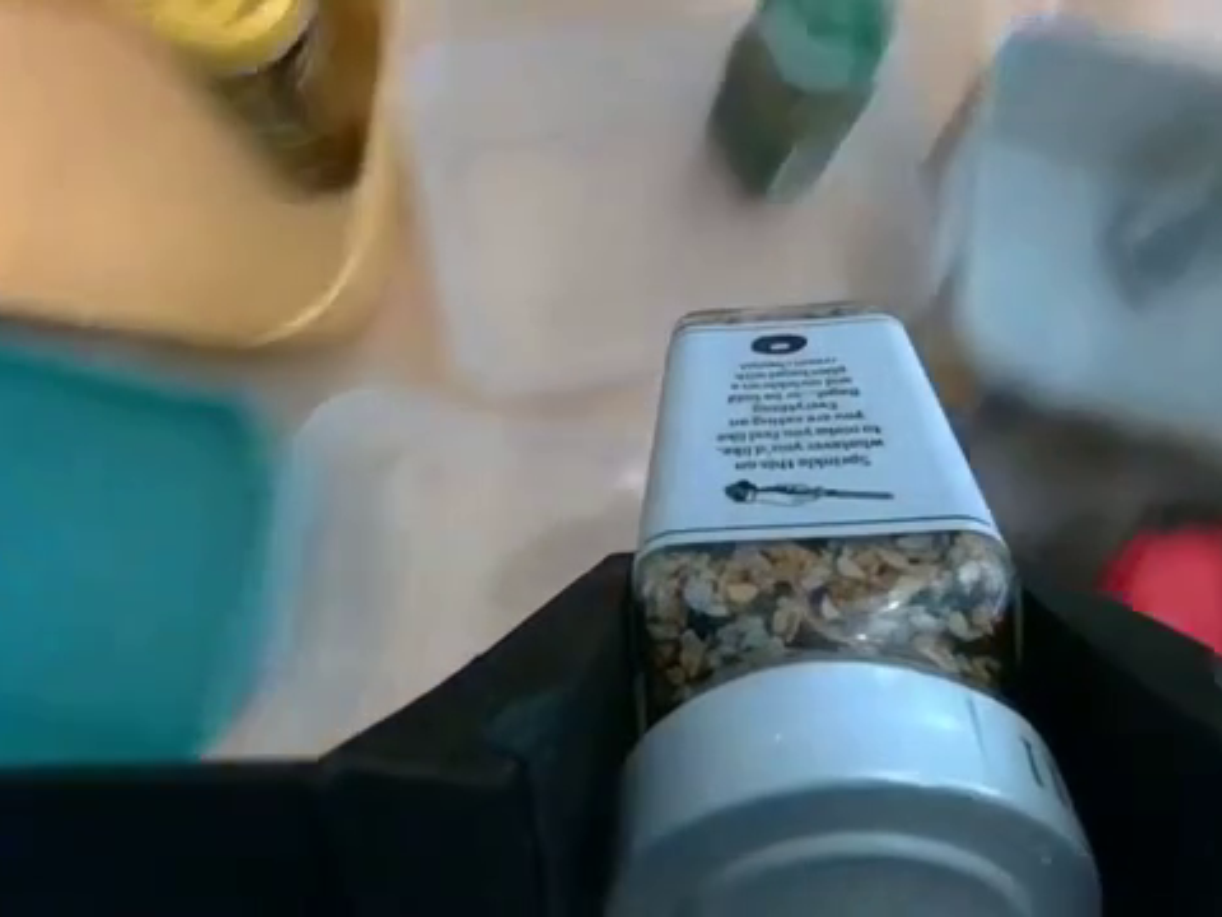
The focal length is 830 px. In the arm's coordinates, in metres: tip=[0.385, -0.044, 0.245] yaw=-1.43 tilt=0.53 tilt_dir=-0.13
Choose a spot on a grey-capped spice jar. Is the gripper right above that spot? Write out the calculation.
Grey-capped spice jar: pixel (821, 520)
Spot straight below the gripper: (802, 599)
Gap right in the picture ≈ -0.002 m
Gap up in the picture ≈ 0.009 m
Picture right, in the arm's axes = (cos(yaw), sin(yaw)) = (cos(-1.43), sin(-1.43)) = (0.140, -0.990)
Picture up, in the arm's axes = (-sin(yaw), cos(yaw)) = (0.990, 0.140)
Move = gap right * picture right + gap up * picture up = -0.002 * (0.140, -0.990) + 0.009 * (0.990, 0.140) = (0.009, 0.003) m
Target = tip + move = (0.385, -0.044) + (0.009, 0.003) = (0.394, -0.041) m
Length of the move = sqrt(0.009^2 + 0.003^2) = 0.009 m
Lined up (within 0.02 m)? 0.009 < 0.02, so yes
